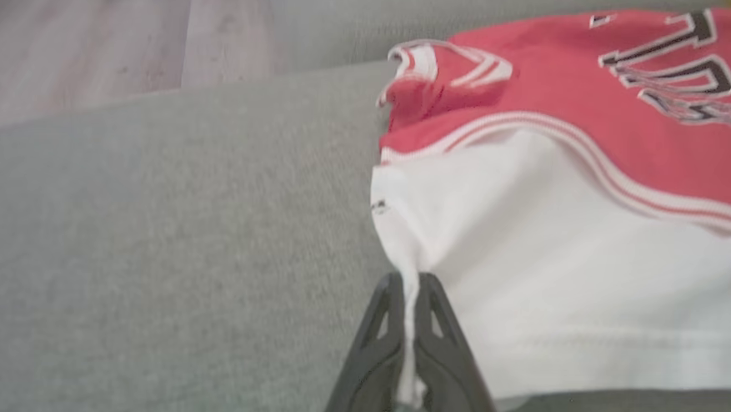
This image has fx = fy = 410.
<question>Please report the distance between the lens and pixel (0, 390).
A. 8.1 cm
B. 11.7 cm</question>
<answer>B. 11.7 cm</answer>
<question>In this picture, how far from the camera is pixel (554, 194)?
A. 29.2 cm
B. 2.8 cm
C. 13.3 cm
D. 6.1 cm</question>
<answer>C. 13.3 cm</answer>
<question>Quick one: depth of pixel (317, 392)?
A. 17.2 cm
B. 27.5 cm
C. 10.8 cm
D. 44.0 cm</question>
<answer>C. 10.8 cm</answer>
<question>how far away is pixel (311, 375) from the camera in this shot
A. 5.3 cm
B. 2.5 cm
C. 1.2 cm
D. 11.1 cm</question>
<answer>D. 11.1 cm</answer>
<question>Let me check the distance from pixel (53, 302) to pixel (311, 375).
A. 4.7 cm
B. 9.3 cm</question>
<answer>B. 9.3 cm</answer>
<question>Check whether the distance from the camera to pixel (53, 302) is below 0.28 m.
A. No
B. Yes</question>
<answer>B. Yes</answer>
